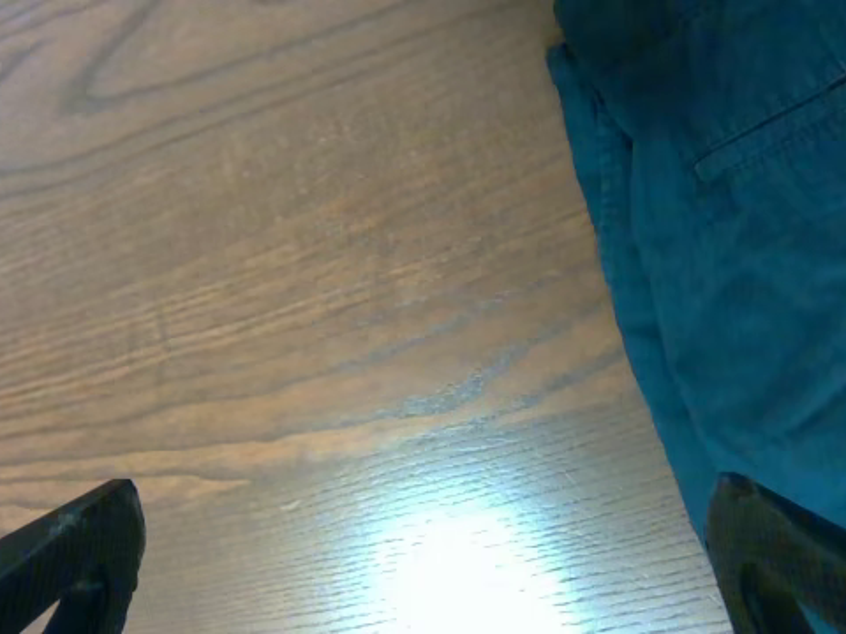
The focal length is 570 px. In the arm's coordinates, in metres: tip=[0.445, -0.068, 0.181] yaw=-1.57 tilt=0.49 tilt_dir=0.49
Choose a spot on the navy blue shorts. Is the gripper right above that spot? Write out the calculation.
Navy blue shorts: at (795, 265)
Where the gripper would land: (516, 387)
Error right in the image: about 0.115 m
Error up in the image: about 0.057 m
Image right, in the arm's axes = (cos(yaw), sin(yaw)) = (cos(-1.57), sin(-1.57)) = (0.001, -1.000)
Image up, in the arm's axes = (-sin(yaw), cos(yaw)) = (1.000, 0.001)
Move = error right * image right + error up * image up = 0.115 * (0.001, -1.000) + 0.057 * (1.000, 0.001) = (0.057, -0.115) m
New position = tip + move = (0.445, -0.068) + (0.057, -0.115) = (0.502, -0.183) m
Length of the move = sqrt(0.057^2 + (-0.115)^2) = 0.128 m
Lined up (within 0.02 m)? 0.128 >= 0.02, so no
